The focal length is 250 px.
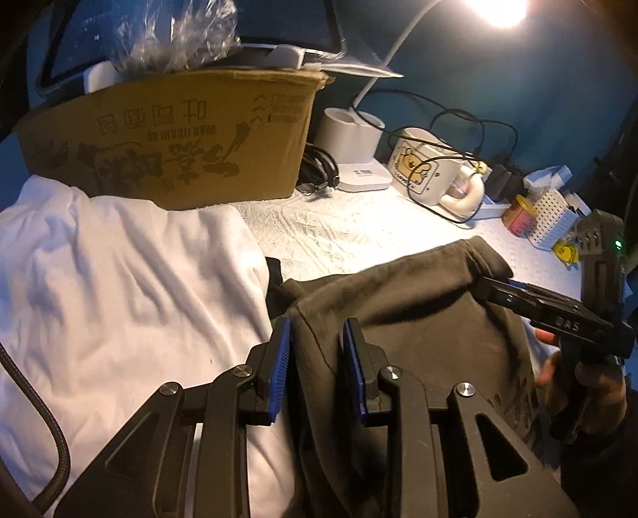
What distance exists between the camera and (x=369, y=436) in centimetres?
9.2

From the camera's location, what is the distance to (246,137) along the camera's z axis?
16.7 centimetres

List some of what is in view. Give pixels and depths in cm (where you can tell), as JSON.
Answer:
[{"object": "cardboard box", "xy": [172, 140], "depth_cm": 13.9}, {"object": "white basket", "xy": [552, 219]}, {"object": "dark olive garment", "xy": [419, 311], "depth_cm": 15.6}, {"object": "white garment", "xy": [120, 279], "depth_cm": 11.1}]

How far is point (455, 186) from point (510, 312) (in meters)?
0.194

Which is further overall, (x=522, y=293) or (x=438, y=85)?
(x=438, y=85)

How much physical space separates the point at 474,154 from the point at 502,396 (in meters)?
0.336

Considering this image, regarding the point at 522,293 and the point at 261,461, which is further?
the point at 522,293

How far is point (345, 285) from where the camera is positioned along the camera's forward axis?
143mm

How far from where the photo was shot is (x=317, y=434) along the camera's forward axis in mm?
91

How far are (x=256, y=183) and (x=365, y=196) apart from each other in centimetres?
13.4

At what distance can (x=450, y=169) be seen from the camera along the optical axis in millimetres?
269

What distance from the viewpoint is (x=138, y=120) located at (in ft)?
0.368

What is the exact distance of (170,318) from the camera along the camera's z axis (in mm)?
123

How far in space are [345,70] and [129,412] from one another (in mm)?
270

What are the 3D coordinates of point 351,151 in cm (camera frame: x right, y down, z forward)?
(4.3, -14.1, 28.6)

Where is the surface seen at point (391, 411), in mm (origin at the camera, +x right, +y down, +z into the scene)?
(23, 45, 64)

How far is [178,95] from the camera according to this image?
0.113 meters
